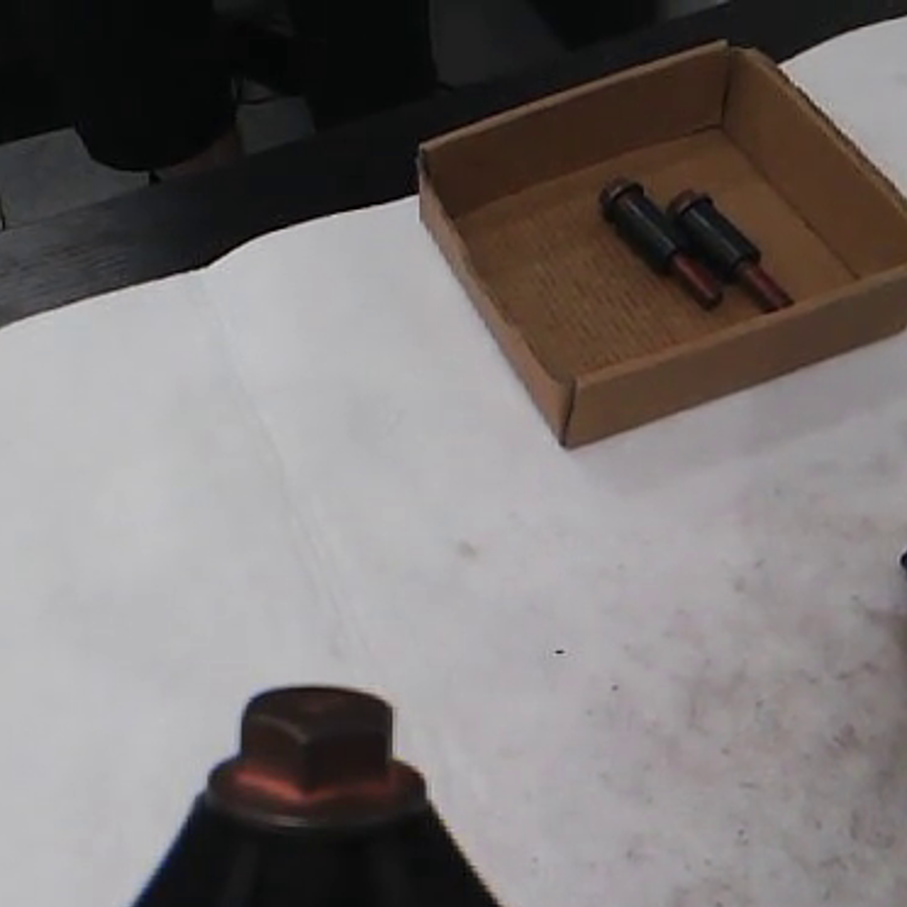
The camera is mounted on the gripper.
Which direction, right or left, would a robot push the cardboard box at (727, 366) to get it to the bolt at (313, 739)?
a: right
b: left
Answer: b
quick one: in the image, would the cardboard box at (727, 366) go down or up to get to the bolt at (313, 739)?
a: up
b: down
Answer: b
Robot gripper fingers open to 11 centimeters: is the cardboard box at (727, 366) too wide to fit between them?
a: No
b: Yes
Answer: b
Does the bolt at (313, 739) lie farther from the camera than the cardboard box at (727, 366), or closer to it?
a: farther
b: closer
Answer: b
